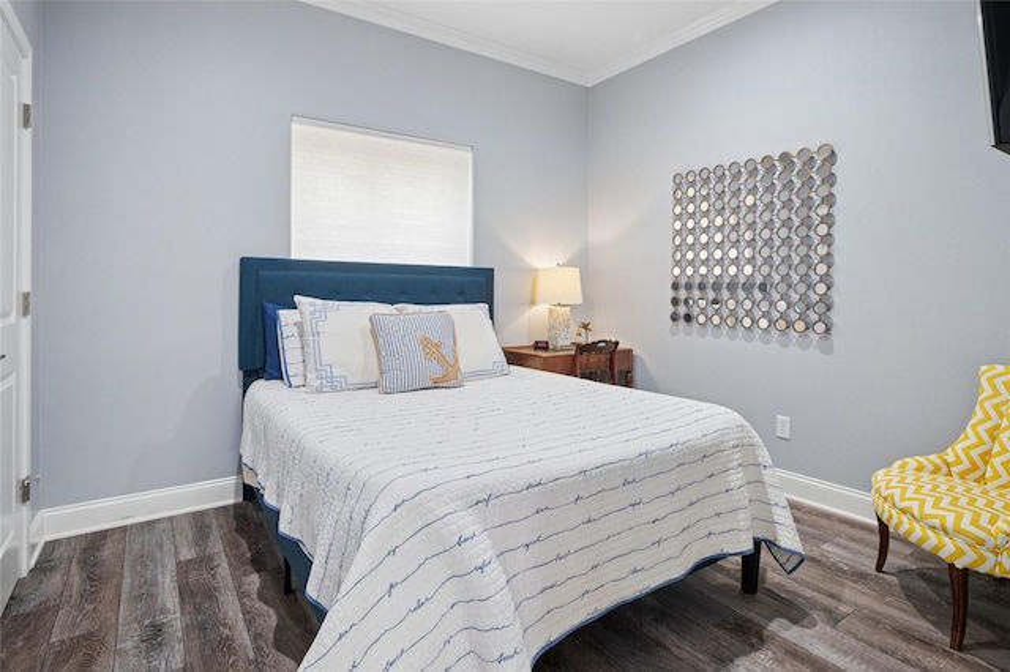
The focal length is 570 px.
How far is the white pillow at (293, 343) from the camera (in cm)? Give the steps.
Edge pixels: (288, 309), (293, 388)
Physical size ≈ 38.3 cm
Apparent size = √((293 - 288)² + (388 - 309)²) = 79 px
Depth = focal length × physical size / apparent size = 570 × 38.3 / 79 = 276.3 cm
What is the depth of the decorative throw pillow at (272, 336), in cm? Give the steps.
Edge pixels: (273, 303), (270, 380)
Physical size ≈ 39.0 cm
Apparent size = √((273 - 270)² + (380 - 303)²) = 77 px
Depth = focal length × physical size / apparent size = 570 × 39.0 / 77 = 288.7 cm
